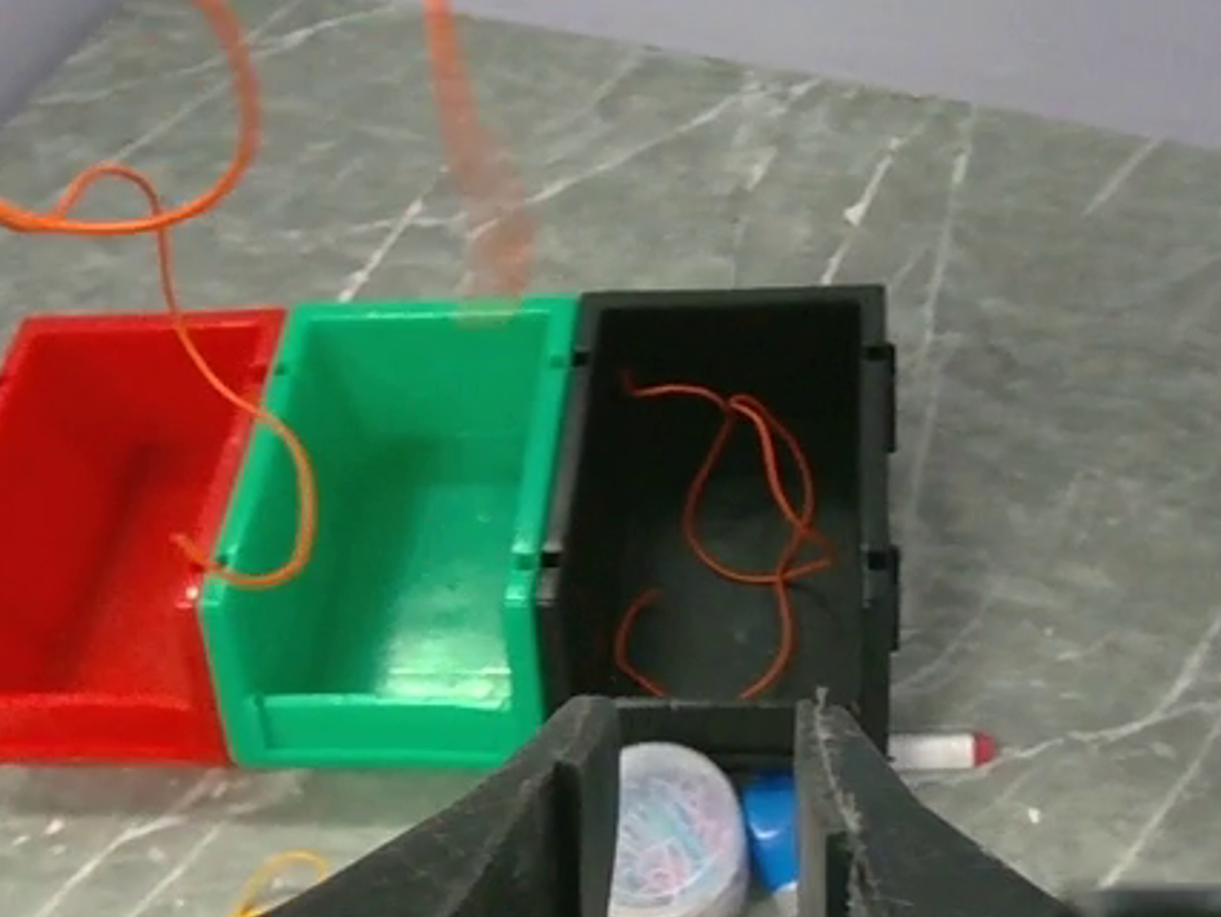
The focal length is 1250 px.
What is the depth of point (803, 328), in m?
0.48
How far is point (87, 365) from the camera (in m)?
0.53
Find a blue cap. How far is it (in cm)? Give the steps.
Pixel: (760, 812)
Endpoints: (767, 775), (774, 895)
Span in pixels = √((774 - 767)² + (895 - 775)²) = 120 px
True span ≈ 4.2 cm
Distance from the camera = focal length × true span / span in pixels = 1250 × 4.2 / 120 = 43.8 cm
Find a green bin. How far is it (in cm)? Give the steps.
Pixel: (371, 657)
Endpoints: (363, 765), (400, 303)
Span in pixels = √((400 - 363)² + (765 - 303)²) = 463 px
True span ≈ 18.3 cm
Distance from the camera = focal length × true span / span in pixels = 1250 × 18.3 / 463 = 49.4 cm
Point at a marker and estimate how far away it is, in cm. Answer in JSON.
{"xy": [947, 755], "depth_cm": 45.4}
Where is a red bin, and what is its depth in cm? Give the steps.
Pixel: (50, 583)
Endpoints: (55, 764), (87, 316)
Span in pixels = √((87 - 55)² + (764 - 316)²) = 449 px
True span ≈ 18.5 cm
Distance from the camera = focal length × true span / span in pixels = 1250 × 18.5 / 449 = 51.5 cm
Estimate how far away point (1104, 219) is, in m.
0.59
